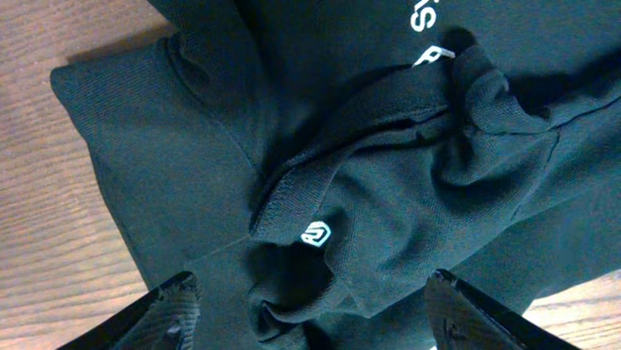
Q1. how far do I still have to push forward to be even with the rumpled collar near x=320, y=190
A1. Close to 0.045 metres.

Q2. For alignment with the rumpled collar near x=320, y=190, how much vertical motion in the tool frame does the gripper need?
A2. Should be 0.009 metres up.

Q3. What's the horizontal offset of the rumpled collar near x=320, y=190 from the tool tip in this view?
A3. 0.004 metres right, more or less.

